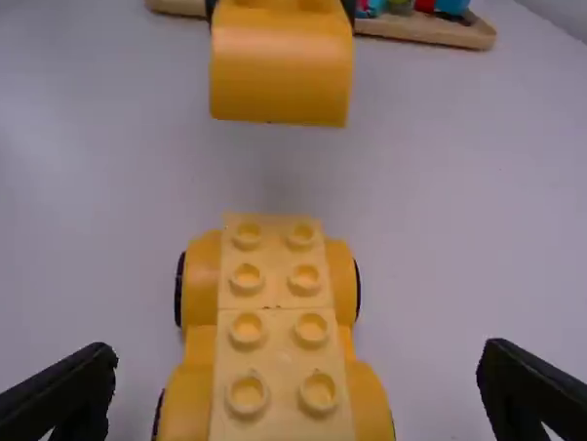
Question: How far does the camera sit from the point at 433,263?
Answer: About 17.6 centimeters from the camera.

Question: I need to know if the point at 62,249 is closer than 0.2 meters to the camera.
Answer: yes

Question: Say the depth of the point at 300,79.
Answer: I'd estimate 9.0 centimeters.

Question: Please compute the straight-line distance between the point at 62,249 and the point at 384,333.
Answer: roughly 13.6 centimeters

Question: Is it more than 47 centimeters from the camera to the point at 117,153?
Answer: no

